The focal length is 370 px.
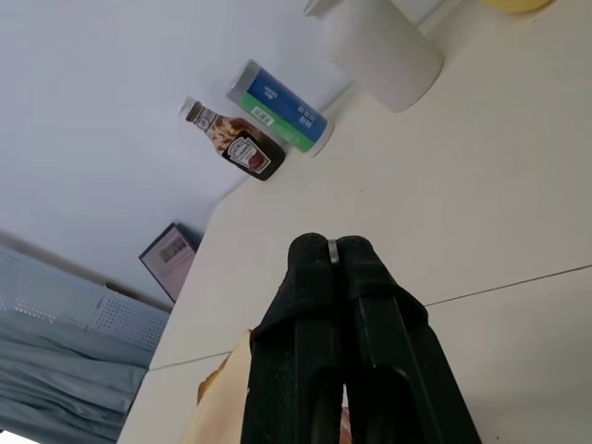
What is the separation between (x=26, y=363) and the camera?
1144mm

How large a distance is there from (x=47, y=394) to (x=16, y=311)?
298 mm

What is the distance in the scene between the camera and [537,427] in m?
0.15

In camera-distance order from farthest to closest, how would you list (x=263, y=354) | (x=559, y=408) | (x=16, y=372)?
(x=16, y=372)
(x=559, y=408)
(x=263, y=354)

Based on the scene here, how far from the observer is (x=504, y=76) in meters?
0.28

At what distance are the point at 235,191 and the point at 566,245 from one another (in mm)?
660

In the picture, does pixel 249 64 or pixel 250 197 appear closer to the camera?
pixel 249 64

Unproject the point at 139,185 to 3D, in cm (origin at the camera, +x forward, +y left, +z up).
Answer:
(87.2, 36.1, 9.2)

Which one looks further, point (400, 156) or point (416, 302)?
point (400, 156)

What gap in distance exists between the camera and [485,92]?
0.963ft

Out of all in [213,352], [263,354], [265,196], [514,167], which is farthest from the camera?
[265,196]

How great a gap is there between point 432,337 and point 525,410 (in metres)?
0.14

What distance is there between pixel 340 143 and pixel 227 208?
13.94 inches

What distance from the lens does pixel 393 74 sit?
0.36 m

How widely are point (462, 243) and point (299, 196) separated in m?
0.28

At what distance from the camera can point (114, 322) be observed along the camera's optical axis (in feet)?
4.58

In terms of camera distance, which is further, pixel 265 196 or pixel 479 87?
pixel 265 196

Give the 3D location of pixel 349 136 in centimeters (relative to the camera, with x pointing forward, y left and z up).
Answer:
(46.7, -7.6, 11.2)

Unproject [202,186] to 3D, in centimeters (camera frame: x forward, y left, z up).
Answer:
(82.5, 19.8, 8.4)

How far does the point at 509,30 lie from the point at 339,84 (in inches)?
11.20

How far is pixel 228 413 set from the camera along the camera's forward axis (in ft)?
0.96

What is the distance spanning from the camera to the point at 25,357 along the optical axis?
3.775 ft

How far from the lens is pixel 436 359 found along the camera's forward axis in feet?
0.20
